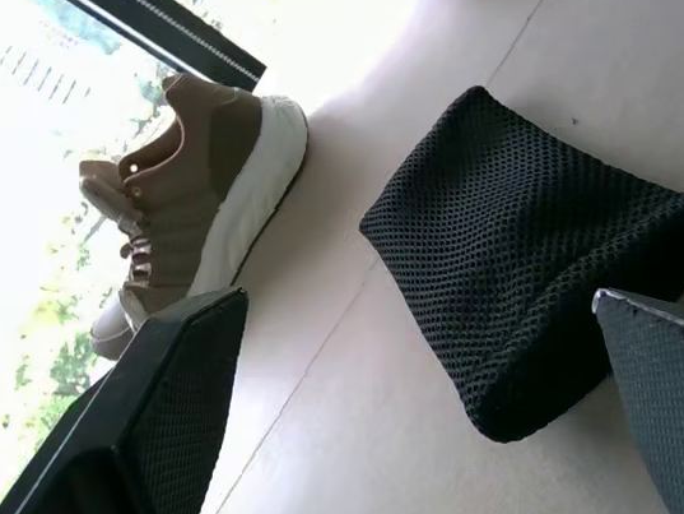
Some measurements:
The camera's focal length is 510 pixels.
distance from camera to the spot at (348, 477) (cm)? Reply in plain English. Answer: The spot at (348, 477) appears at a camera distance of 20.9 cm.
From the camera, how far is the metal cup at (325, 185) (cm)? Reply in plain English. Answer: I can't see the metal cup here.
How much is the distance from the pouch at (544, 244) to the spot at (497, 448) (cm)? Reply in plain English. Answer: A string stretched from the pouch at (544, 244) to the spot at (497, 448) would measure 6.7 cm.
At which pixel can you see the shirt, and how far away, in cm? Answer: This photo doesn't show any shirt.
